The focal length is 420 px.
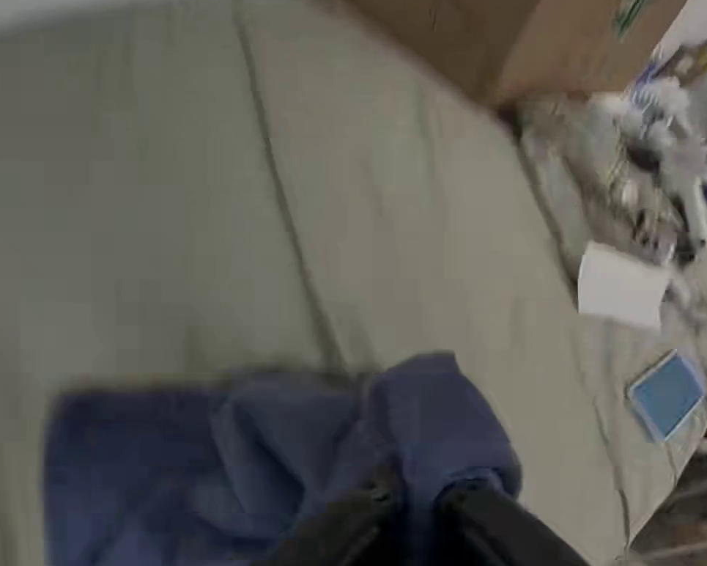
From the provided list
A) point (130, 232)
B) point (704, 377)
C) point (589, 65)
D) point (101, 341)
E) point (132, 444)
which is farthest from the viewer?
point (589, 65)

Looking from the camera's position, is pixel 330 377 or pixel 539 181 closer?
pixel 330 377

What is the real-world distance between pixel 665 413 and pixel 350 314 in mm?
370

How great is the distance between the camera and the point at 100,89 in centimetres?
43.4

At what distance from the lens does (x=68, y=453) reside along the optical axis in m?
0.222

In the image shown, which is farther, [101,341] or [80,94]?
[80,94]

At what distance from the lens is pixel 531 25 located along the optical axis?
0.533m

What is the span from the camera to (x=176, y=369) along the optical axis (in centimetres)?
28.6

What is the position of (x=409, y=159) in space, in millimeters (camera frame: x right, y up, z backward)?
(66, 150, -488)

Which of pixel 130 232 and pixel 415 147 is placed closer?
pixel 130 232

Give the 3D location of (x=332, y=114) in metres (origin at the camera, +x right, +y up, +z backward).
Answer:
(-0.031, 0.213, -0.503)

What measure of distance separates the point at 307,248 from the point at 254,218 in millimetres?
59

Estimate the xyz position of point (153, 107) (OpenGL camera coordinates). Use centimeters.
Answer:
(-24.3, 20.3, -43.6)

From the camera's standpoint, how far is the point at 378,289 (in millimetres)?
369

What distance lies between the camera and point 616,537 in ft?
0.914

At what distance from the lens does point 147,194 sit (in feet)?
1.199

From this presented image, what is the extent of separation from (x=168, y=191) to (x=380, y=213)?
0.696 feet

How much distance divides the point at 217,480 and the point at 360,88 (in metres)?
0.521

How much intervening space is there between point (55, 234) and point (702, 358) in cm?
76.1

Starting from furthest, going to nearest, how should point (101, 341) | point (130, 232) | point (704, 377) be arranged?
point (704, 377) → point (130, 232) → point (101, 341)

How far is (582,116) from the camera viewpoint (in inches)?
21.22

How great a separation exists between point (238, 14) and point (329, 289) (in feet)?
1.893

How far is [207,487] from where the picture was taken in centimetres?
23.1
